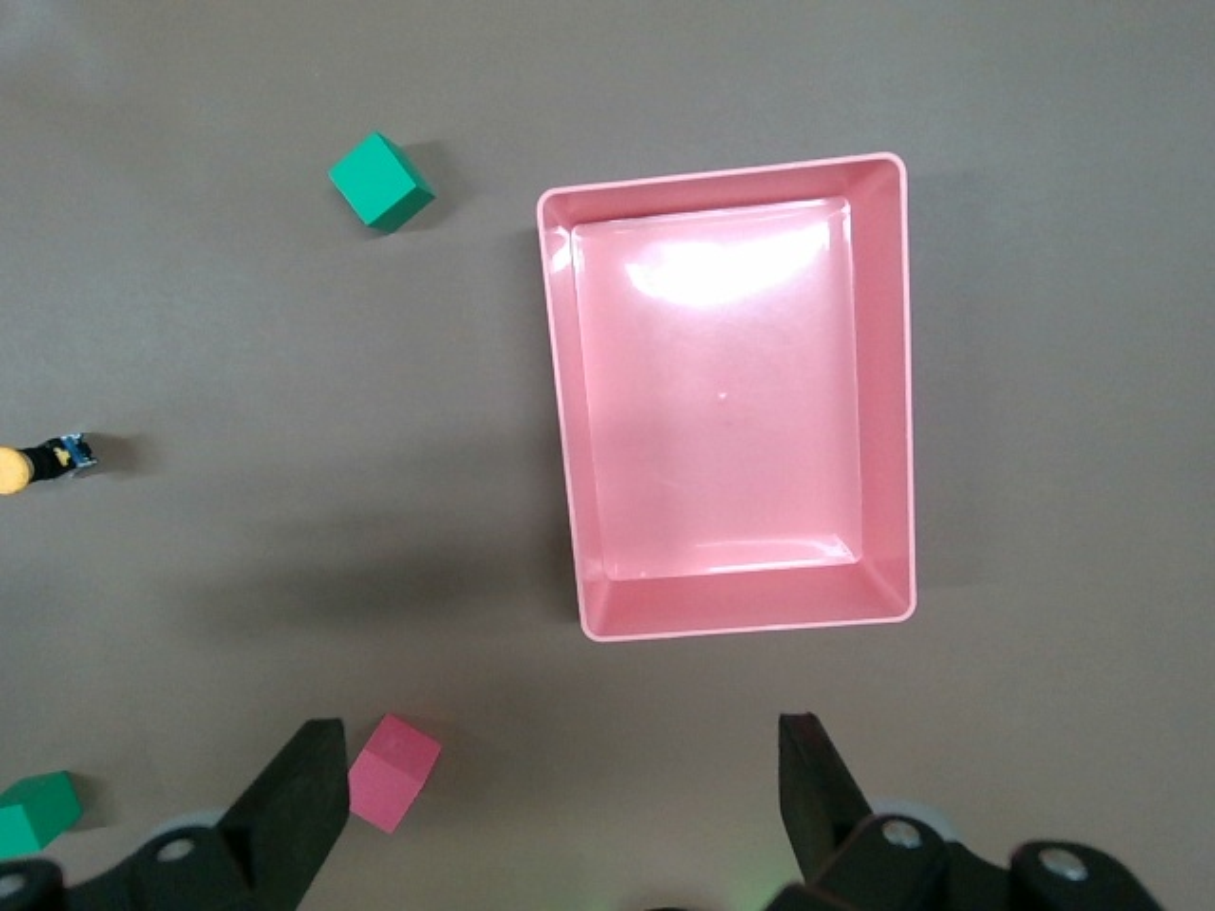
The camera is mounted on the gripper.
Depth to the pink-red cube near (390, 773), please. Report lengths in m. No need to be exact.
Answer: 0.62m.
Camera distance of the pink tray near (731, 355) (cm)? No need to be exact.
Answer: 59cm.
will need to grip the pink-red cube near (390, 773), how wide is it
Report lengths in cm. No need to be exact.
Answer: 6cm.
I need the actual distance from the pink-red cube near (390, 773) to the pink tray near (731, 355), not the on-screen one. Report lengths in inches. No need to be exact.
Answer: 18in.
